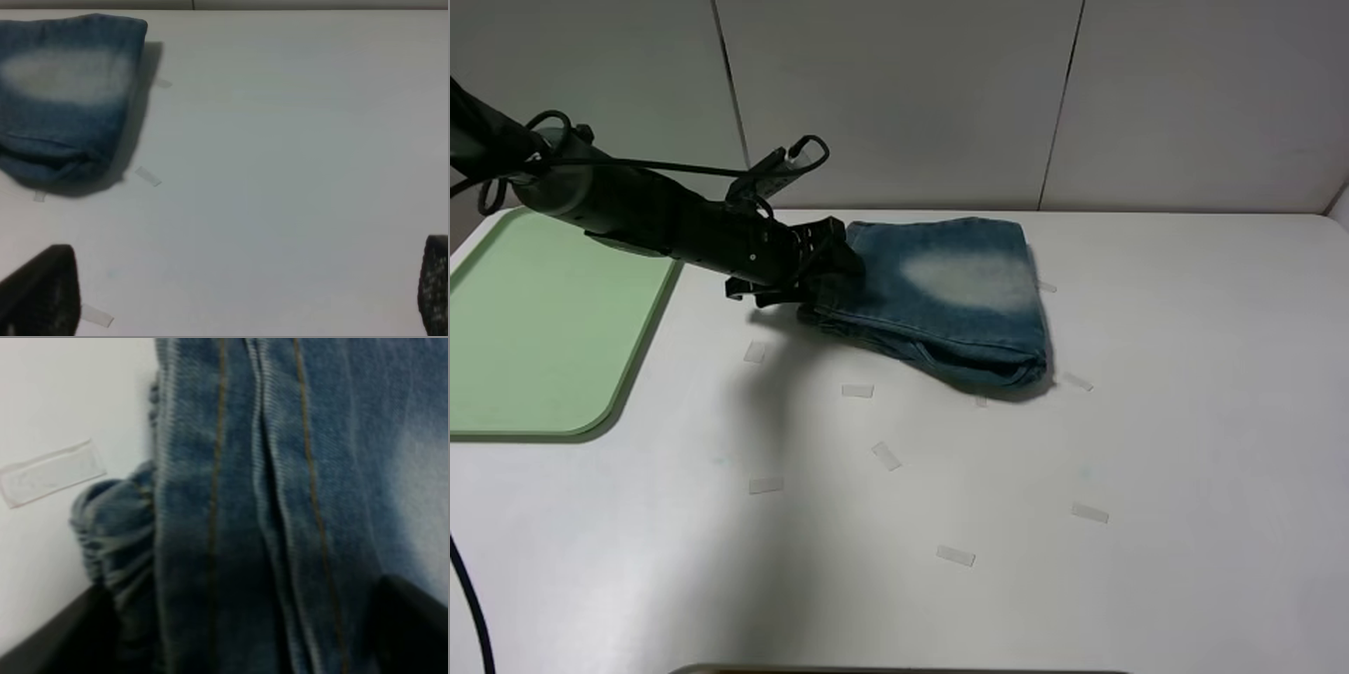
Question: Measure the gap from the fingertips to the shorts near <64, 93>.
[a] 43.5 centimetres
[b] 96.7 centimetres
[c] 144.2 centimetres
[d] 64.9 centimetres
Answer: a

